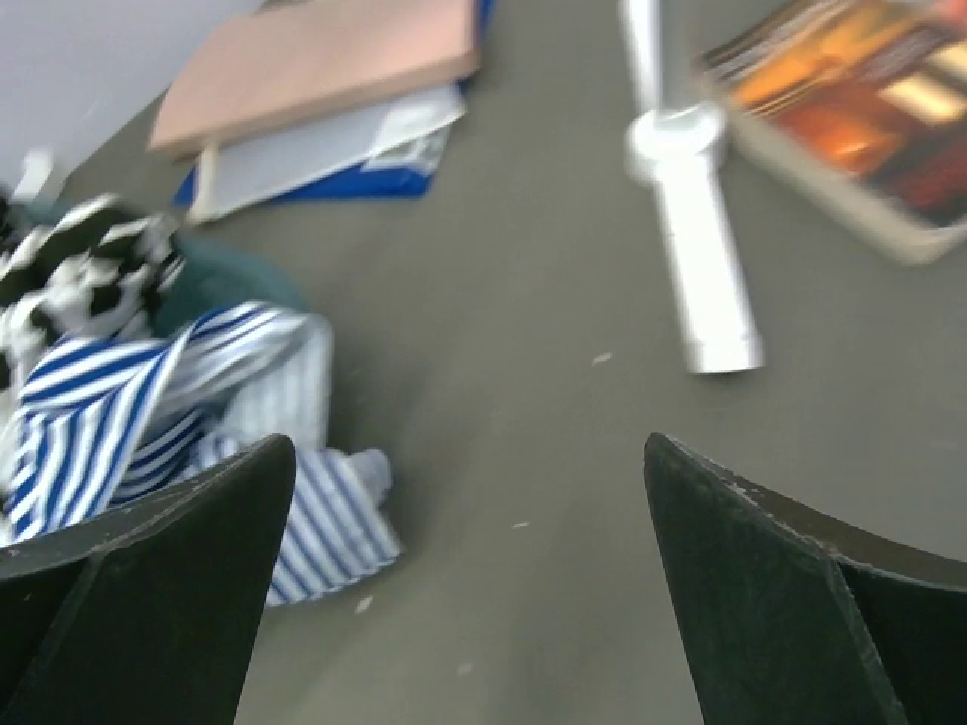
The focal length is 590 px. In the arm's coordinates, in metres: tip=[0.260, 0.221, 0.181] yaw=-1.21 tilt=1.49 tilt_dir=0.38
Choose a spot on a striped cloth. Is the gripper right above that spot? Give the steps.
Striped cloth: at (118, 419)
Where the gripper would land: (551, 605)
Error right in the image ≈ -0.144 m
Error up in the image ≈ 0.043 m
Image right, in the arm's axes = (cos(yaw), sin(yaw)) = (cos(-1.21), sin(-1.21)) = (0.353, -0.936)
Image up, in the arm's axes = (-sin(yaw), cos(yaw)) = (0.936, 0.353)
Move = error right * image right + error up * image up = -0.144 * (0.353, -0.936) + 0.043 * (0.936, 0.353) = (-0.011, 0.150) m
Target = tip + move = (0.260, 0.221) + (-0.011, 0.150) = (0.249, 0.371) m
Distance to move = sqrt((-0.011)^2 + 0.150^2) = 0.150 m
Lined up (within 0.02 m)? 0.150 >= 0.02, so no
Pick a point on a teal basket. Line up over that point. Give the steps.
Teal basket: at (219, 278)
Where the gripper would land: (551, 605)
Error right in the image ≈ -0.166 m
Error up in the image ≈ 0.164 m
Image right, in the arm's axes = (cos(yaw), sin(yaw)) = (cos(-1.21), sin(-1.21)) = (0.353, -0.936)
Image up, in the arm's axes = (-sin(yaw), cos(yaw)) = (0.936, 0.353)
Move = error right * image right + error up * image up = -0.166 * (0.353, -0.936) + 0.164 * (0.936, 0.353) = (0.095, 0.213) m
Target = tip + move = (0.260, 0.221) + (0.095, 0.213) = (0.355, 0.434) m
Distance to move = sqrt(0.095^2 + 0.213^2) = 0.233 m
Lined up before the move (within 0.02 m)? 0.233 >= 0.02, so no
